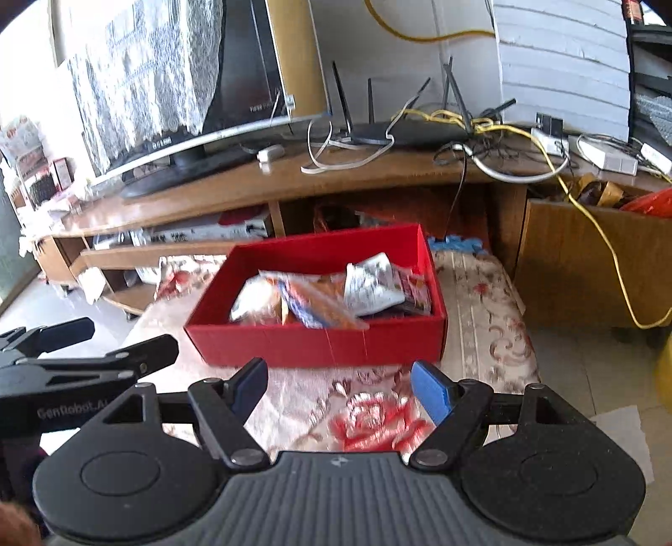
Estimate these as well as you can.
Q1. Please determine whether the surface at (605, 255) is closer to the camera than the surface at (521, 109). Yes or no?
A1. yes

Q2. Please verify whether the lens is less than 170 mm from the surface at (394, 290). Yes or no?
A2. no

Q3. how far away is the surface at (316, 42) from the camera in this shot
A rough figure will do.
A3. 467 mm

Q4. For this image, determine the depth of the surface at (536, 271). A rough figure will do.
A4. 424 mm

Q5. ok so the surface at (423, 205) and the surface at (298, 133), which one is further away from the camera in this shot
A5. the surface at (298, 133)

